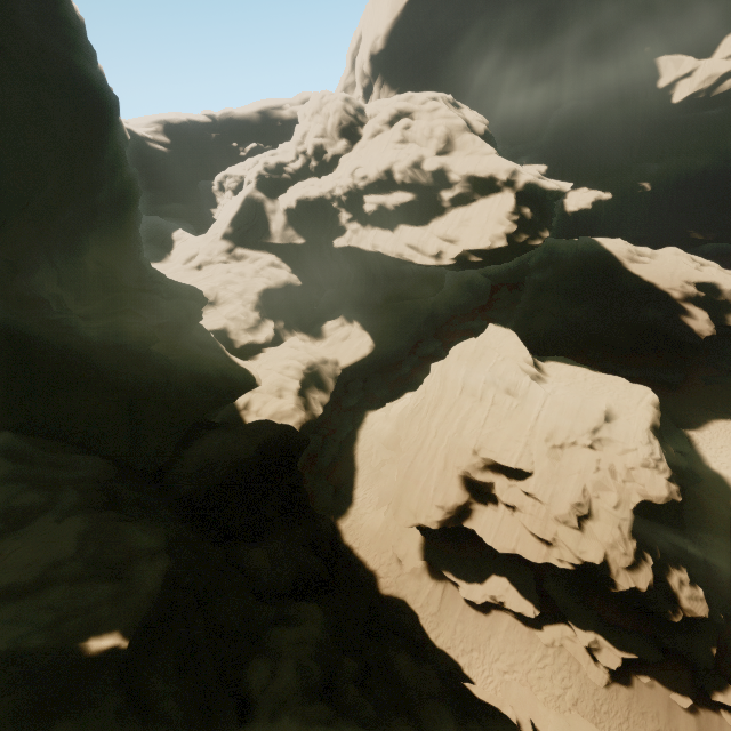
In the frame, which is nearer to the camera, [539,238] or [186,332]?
[186,332]

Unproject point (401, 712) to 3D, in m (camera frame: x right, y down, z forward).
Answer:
(1.14, 11.01, 11.61)

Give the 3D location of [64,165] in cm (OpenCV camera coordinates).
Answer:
(-1428, -951, 1734)

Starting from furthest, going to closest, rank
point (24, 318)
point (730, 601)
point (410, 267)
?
1. point (410, 267)
2. point (730, 601)
3. point (24, 318)

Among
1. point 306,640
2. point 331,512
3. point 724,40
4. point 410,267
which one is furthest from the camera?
point 724,40

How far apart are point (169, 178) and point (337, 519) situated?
59154 millimetres

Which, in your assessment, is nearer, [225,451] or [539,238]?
[225,451]

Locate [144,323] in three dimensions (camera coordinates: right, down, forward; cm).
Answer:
(-1229, -232, 2033)

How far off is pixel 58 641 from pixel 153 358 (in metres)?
13.6

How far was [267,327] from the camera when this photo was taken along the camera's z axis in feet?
119

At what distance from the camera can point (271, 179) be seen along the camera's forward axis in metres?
46.1

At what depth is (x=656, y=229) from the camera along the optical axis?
173ft

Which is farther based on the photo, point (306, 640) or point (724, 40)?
point (724, 40)

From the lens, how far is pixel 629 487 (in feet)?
62.3

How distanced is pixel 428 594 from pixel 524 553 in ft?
19.7

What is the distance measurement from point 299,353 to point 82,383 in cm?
1899

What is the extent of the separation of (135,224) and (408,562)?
26044mm

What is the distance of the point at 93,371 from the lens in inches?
666

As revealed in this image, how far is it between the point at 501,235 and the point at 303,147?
2916 centimetres

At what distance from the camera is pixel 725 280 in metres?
34.5

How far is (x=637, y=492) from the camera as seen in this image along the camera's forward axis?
18812 millimetres

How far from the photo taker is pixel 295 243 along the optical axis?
42969mm

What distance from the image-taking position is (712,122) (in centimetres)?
5169
